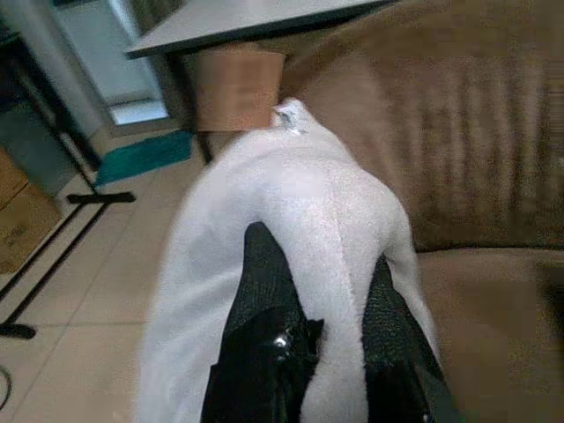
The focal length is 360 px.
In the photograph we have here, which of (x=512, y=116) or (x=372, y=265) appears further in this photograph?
(x=512, y=116)

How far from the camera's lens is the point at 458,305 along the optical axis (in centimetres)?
50.7

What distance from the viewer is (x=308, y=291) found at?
0.200 feet

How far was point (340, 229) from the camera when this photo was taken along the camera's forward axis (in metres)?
0.065

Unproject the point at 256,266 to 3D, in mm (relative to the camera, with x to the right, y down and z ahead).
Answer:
(-5, 11, 67)

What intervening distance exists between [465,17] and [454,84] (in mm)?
88

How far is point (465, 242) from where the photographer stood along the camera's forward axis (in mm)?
574

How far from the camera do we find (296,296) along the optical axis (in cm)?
6.1

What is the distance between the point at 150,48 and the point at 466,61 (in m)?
0.538

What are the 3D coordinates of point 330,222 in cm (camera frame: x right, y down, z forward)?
(0.8, 0.3, 6.6)

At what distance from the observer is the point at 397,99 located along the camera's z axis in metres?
0.487

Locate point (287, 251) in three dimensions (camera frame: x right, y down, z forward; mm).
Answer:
(1, 8, 66)

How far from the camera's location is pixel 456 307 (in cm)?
50.6

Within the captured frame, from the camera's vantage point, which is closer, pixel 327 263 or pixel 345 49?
pixel 327 263

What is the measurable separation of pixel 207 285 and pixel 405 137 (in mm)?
447

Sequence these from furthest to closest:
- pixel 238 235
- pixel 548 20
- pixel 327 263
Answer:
pixel 548 20 > pixel 238 235 > pixel 327 263

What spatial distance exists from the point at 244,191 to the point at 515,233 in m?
0.576

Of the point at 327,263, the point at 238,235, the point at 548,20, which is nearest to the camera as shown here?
the point at 327,263

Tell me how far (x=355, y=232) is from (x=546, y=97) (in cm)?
52.7

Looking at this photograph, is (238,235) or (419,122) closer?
(238,235)

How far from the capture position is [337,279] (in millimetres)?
60

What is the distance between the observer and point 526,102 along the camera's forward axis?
46.4cm

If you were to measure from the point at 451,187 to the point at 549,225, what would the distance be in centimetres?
15.5
